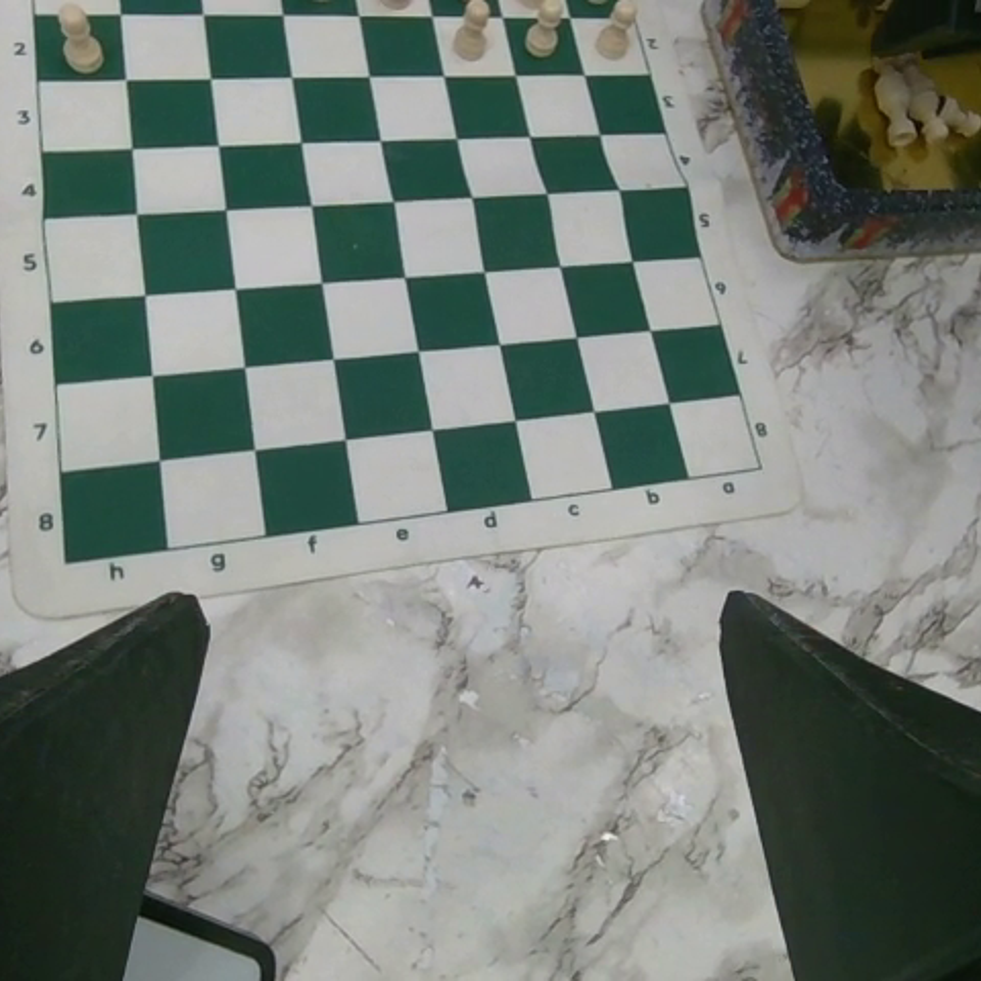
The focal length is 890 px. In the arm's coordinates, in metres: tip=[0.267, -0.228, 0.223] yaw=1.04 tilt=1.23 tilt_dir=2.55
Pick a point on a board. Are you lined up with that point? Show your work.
Board: pixel (383, 352)
Going straight down, the gripper lands at: (376, 735)
Offset right in the image ≈ -0.005 m
Offset up in the image ≈ 0.161 m
Image right, in the arm's axes = (cos(yaw), sin(yaw)) = (cos(1.04), sin(1.04)) = (0.506, 0.862)
Image up, in the arm's axes = (-sin(yaw), cos(yaw)) = (-0.862, 0.506)
Move = offset right × image right + offset up × image up = -0.005 × (0.506, 0.862) + 0.161 × (-0.862, 0.506) = (-0.141, 0.077) m
Goal = tip + move = (0.267, -0.228) + (-0.141, 0.077) = (0.126, -0.151) m
Length of the move = √((-0.141)² + 0.077²) = 0.161 m
Lined up (within 0.02 m)? 0.161 ≥ 0.02, so no
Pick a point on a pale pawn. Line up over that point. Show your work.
Pale pawn: pixel (466, 41)
Going straight down, the gripper lands at: (376, 735)
Offset right in the image ≈ 0.027 m
Offset up in the image ≈ 0.331 m
Image right, in the arm's axes = (cos(yaw), sin(yaw)) = (cos(1.04), sin(1.04)) = (0.506, 0.862)
Image up, in the arm's axes = (-sin(yaw), cos(yaw)) = (-0.862, 0.506)
Move = offset right × image right + offset up × image up = 0.027 × (0.506, 0.862) + 0.331 × (-0.862, 0.506) = (-0.272, 0.191) m
Goal = tip + move = (0.267, -0.228) + (-0.272, 0.191) = (-0.005, -0.037) m
Length of the move = √((-0.272)² + 0.191²) = 0.332 m
Lined up already (within 0.02 m)? 0.332 ≥ 0.02, so no
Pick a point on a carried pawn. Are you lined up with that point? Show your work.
Carried pawn: pixel (612, 39)
Going straight down, the gripper lands at: (376, 735)
Offset right in the image ≈ 0.103 m
Offset up in the image ≈ 0.349 m
Image right, in the arm's axes = (cos(yaw), sin(yaw)) = (cos(1.04), sin(1.04)) = (0.506, 0.862)
Image up, in the arm's axes = (-sin(yaw), cos(yaw)) = (-0.862, 0.506)
Move = offset right × image right + offset up × image up = 0.103 × (0.506, 0.862) + 0.349 × (-0.862, 0.506) = (-0.249, 0.265) m
Goal = tip + move = (0.267, -0.228) + (-0.249, 0.265) = (0.018, 0.037) m
Length of the move = √((-0.249)² + 0.265²) = 0.364 m
Lined up (within 0.02 m)? 0.364 ≥ 0.02, so no
